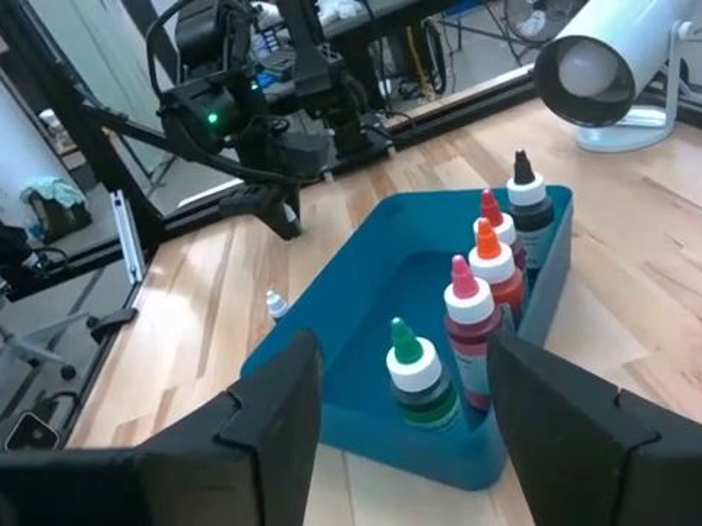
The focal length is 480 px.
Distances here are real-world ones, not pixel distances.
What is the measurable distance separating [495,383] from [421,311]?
33.7 cm

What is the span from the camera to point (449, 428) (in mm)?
265

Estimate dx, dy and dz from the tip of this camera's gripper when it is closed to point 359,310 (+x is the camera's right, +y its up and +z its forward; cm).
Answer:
(-0.5, -2.6, 34.3)

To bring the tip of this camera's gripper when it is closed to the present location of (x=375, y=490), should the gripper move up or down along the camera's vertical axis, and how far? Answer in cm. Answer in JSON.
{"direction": "down", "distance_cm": 12.8}

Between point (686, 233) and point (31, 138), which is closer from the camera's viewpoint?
point (686, 233)

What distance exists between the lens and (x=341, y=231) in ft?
2.02

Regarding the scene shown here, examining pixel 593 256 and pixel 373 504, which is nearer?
pixel 373 504

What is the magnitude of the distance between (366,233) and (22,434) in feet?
1.17

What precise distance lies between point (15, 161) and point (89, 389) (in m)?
4.03

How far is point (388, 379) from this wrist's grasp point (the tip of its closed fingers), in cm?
28.4

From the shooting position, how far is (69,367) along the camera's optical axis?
2.30m

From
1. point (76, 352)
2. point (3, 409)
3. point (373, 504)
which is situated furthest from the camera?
point (76, 352)

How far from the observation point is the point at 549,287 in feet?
1.12

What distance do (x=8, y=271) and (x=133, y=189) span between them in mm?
266

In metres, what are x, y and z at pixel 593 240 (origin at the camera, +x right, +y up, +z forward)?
(0.222, 0.021, 0.430)

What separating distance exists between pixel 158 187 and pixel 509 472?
12.845ft

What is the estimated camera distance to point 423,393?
25.3cm

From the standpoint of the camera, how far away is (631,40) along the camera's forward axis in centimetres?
45.1

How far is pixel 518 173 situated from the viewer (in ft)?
1.17

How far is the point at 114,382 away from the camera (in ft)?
1.70

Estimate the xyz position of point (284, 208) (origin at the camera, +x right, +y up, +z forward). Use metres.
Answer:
(-0.086, 0.071, 0.621)

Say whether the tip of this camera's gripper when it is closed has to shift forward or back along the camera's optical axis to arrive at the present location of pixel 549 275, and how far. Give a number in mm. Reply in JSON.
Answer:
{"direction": "forward", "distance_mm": 226}

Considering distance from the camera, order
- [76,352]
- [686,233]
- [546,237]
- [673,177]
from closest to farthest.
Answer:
[546,237]
[686,233]
[673,177]
[76,352]

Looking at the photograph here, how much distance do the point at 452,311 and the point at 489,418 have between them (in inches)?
2.53

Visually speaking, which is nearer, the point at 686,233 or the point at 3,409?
the point at 686,233

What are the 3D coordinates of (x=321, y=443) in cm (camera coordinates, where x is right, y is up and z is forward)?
(-2.2, -13.4, 35.1)

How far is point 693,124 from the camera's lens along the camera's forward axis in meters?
0.52
